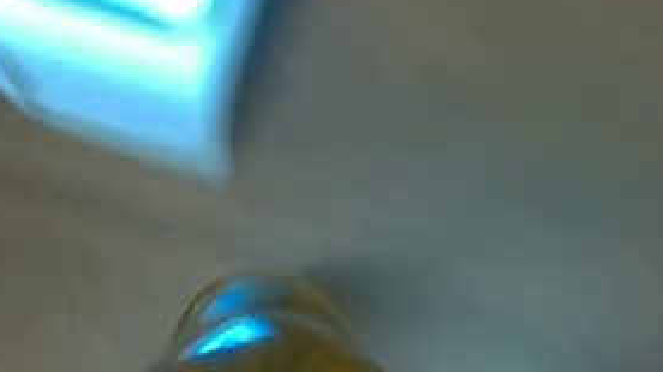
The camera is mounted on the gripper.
depth to the surface at column 423, row 330 = 26.1 centimeters
3D dist the surface at column 625, row 109 to the surface at column 423, row 330 = 10.6 centimeters
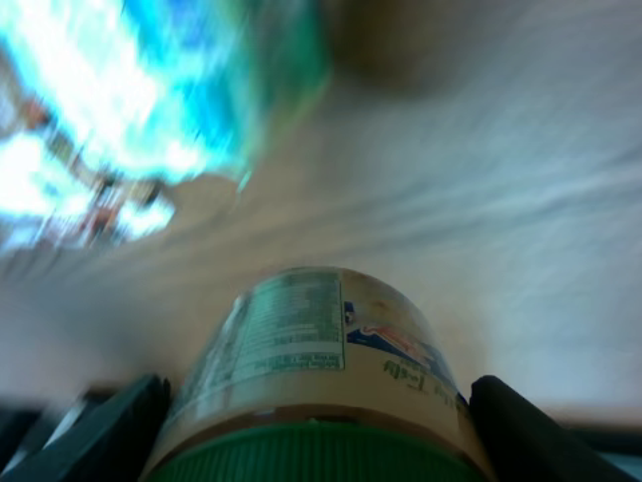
depth to the surface at column 583, row 70 = 13.2 centimeters
3D dist the surface at column 226, row 182 to the surface at column 115, row 392 = 35.6 centimeters
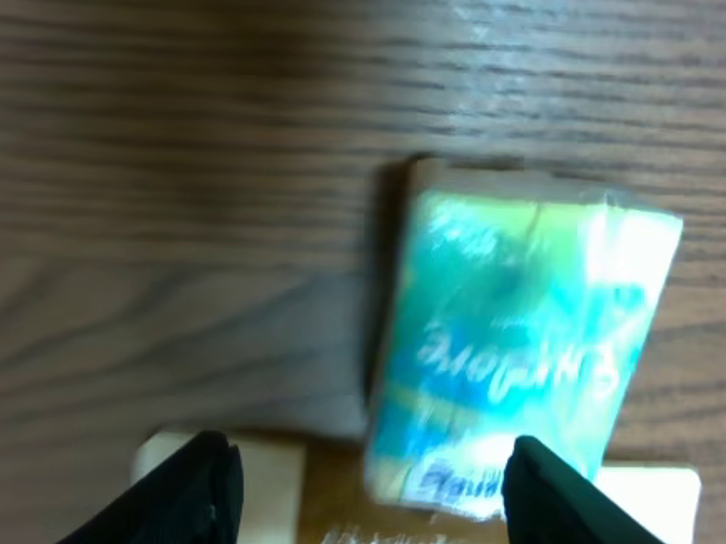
depth to the surface at column 613, row 289 = 10.8 centimeters
3D dist the surface at column 211, row 129 to the surface at column 613, row 289 = 8.9 centimeters
